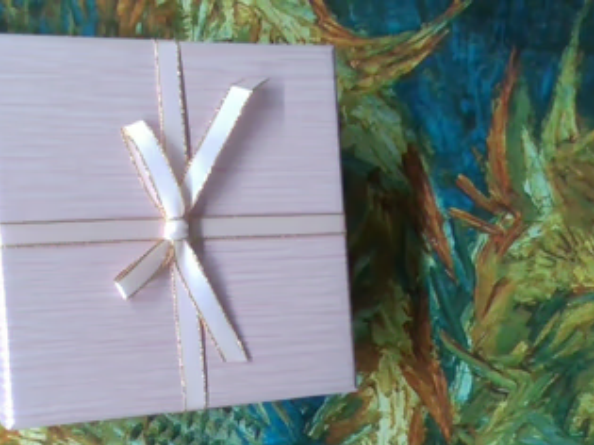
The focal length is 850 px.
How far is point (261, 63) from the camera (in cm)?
35.6
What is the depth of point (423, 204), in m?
0.43
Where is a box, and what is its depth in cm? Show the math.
Pixel: (104, 357)
Opposite edges: (94, 39), (117, 417)
Size in pixels = √((117 - 94)² + (417 - 39)²) = 379 px
Real size ≈ 14.8 cm
Distance from the camera = focal length × real size / size in pixels = 850 × 14.8 / 379 = 33.2 cm
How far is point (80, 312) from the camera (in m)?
0.33
